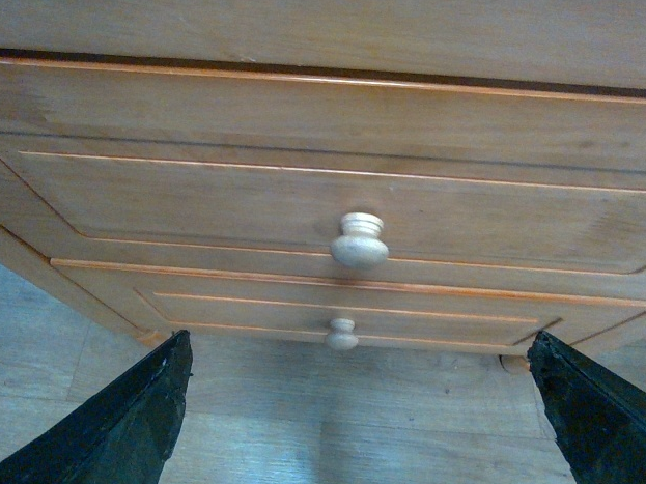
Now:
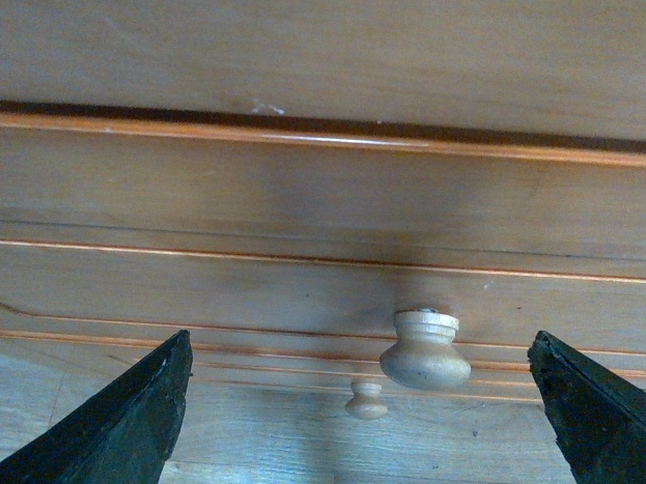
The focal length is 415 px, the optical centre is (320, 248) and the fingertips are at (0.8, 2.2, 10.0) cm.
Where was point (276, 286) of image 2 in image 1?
[260, 190]
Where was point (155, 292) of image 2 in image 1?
[180, 204]
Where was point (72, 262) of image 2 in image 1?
[130, 174]
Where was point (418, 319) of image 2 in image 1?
[354, 217]
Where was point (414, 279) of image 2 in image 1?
[347, 183]
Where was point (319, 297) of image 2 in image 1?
[291, 204]
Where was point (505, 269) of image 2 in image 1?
[398, 172]
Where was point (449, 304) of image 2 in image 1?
[374, 207]
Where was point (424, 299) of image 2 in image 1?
[358, 202]
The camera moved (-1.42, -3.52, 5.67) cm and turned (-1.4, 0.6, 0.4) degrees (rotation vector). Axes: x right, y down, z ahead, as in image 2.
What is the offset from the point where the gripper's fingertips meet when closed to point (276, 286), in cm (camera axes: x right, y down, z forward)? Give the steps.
Same point in image 1: (260, 190)
Lens distortion: small
Corrected for the turn = (260, 190) rotated by (1.4, -0.6, -0.4) degrees = (255, 180)
Shift in y = 180 - 286 = -106 px
Pixels from centre = 180 - 248 = -68 px
Depth = (focal length * move down - pixels from centre * move ahead) / shift = (415 * (-3.52) - (-68) * 5.67) / (-106) = (-1460.8 - (-385.56)) / (-106) = -1075.24 / (-106) = 10.1 cm
Right of the camera = (x - centre x) * depth / focal length = (276 - 320) * 10.1 / 415 = -1.1 cm
Down from the camera = (y - centre y) * depth / focal length = (286 - 248) * 10.1 / 415 = 0.9 cm
Offset = (right, down, depth) - fingertips = (-1.1, 0.9, 10.1) - (0.8, 2.2, 10.0) = (-1.9, -1.3, 0.1) cm
Between the fingers? maybe
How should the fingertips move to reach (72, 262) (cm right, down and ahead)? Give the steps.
Same point in image 1: (130, 174)
Lens distortion: small
Corrected for the turn = (130, 174) rotated by (1.4, -0.6, -0.4) degrees = (123, 164)
Shift in y = 164 - 262 = -98 px
Pixels from centre = 164 - 248 = -84 px
Depth = (focal length * move down - pixels from centre * move ahead) / shift = (415 * (-3.52) - (-84) * 5.67) / (-98) = (-1460.8 - (-476.28)) / (-98) = -984.52 / (-98) = 10.0 cm
Right of the camera = (x - centre x) * depth / focal length = (72 - 320) * 10.0 / 415 = -6.0 cm
Down from the camera = (y - centre y) * depth / focal length = (262 - 248) * 10.0 / 415 = 0.3 cm
Offset = (right, down, depth) - fingertips = (-6.0, 0.3, 10.0) - (0.8, 2.2, 10.0) = (-6.8, -1.9, 0.0) cm
Between the fingers? no
